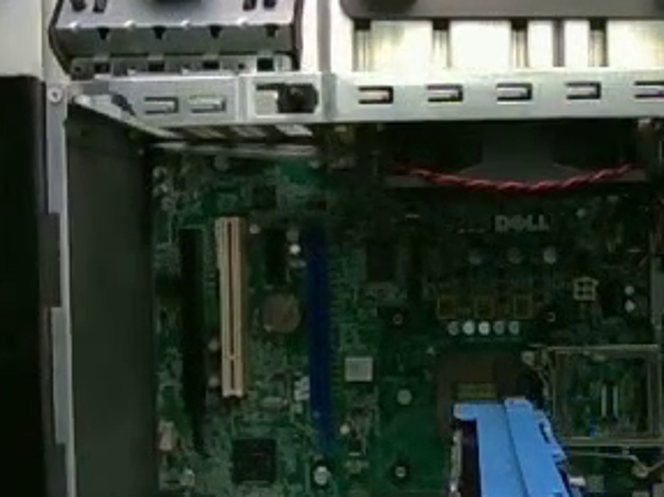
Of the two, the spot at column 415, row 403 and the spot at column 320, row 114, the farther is the spot at column 415, row 403.
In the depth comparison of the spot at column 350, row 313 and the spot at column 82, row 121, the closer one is the spot at column 82, row 121.
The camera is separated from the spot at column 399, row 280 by 45 cm.
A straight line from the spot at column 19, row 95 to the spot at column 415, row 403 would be 23 cm long.
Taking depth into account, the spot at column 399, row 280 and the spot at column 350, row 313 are 3 cm apart.
